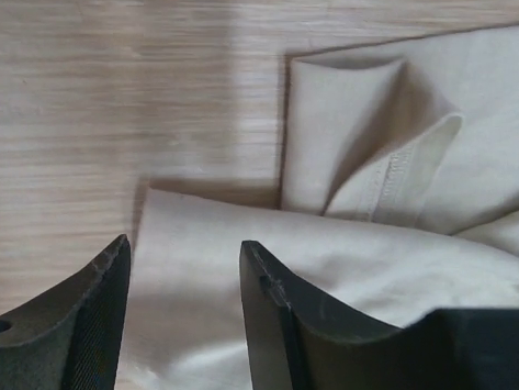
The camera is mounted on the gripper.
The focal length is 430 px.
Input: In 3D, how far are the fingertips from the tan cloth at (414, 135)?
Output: 0.09 meters.
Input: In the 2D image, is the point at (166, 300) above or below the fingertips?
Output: Below.
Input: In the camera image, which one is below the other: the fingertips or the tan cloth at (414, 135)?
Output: The fingertips.
